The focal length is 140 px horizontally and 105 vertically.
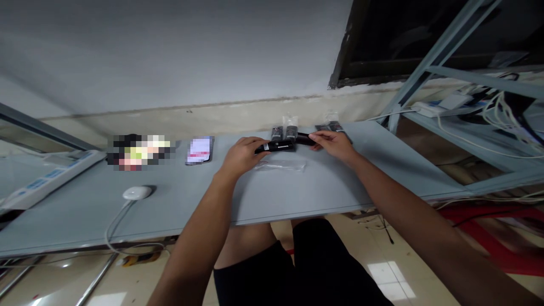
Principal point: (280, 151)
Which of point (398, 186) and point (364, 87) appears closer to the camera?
point (398, 186)

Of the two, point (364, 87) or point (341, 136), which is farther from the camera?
point (364, 87)

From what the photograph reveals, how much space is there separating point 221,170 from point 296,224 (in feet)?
1.306

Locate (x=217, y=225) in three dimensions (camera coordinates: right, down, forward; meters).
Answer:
(-0.115, 0.181, 0.250)

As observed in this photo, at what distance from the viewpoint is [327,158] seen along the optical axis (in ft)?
1.402

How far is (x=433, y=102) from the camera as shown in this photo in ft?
1.560

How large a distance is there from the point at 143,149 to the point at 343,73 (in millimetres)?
740

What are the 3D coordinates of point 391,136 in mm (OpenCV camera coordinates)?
(404, -70, 492)

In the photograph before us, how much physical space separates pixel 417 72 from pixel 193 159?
74.3 centimetres

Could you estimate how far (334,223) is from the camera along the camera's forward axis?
0.937 m

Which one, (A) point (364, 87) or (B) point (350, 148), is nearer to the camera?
(B) point (350, 148)

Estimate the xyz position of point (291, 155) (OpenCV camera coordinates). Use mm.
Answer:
(38, 18, 440)

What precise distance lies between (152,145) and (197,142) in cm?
12.9

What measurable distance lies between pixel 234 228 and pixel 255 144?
278 millimetres

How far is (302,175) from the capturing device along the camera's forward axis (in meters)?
0.383

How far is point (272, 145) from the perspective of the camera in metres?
0.391

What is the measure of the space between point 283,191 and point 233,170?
0.472 ft

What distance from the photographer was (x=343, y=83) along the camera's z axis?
474 millimetres

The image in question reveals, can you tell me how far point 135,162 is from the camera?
15.87 inches

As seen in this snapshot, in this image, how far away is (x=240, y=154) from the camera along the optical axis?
31.5 centimetres

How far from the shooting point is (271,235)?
1.279 feet
